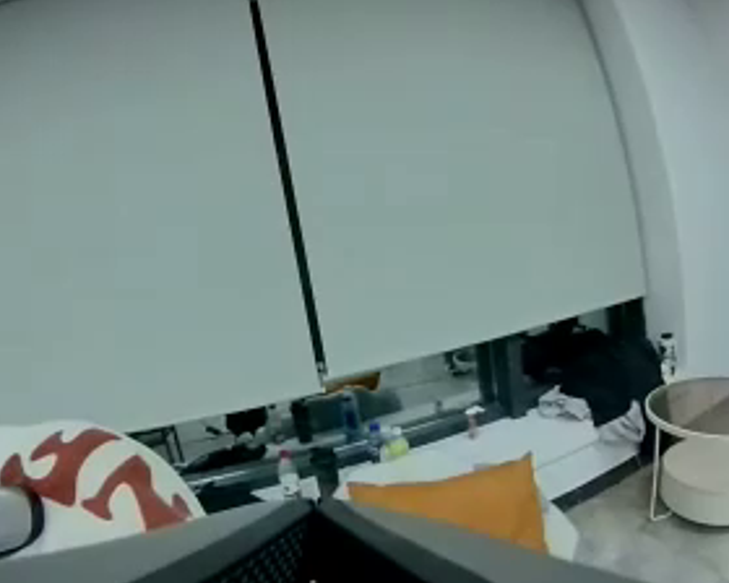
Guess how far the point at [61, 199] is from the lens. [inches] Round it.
I'd estimate 43 in.

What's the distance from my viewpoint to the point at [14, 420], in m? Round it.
1.01 m.

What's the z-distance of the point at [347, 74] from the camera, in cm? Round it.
About 139 cm from the camera.

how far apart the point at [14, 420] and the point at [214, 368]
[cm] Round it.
76 cm or so.

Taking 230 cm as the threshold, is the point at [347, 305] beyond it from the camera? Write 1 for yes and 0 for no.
0

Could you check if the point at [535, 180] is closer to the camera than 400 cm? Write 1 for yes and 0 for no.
1

